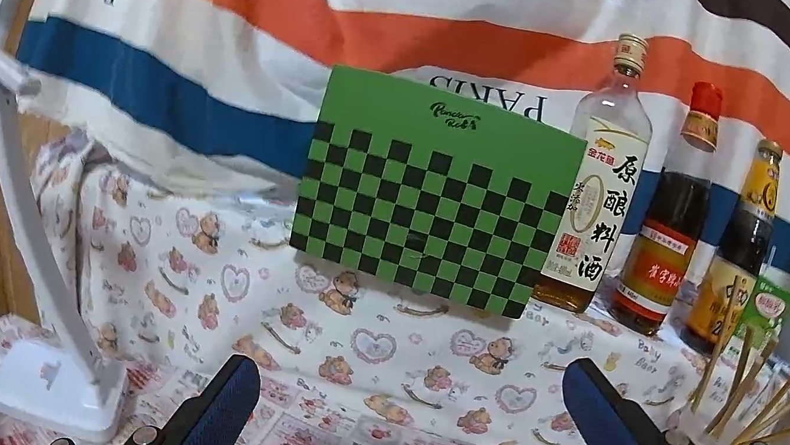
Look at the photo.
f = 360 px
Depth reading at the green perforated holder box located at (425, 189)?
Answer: About 226 mm
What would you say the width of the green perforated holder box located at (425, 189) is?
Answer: About 173 mm
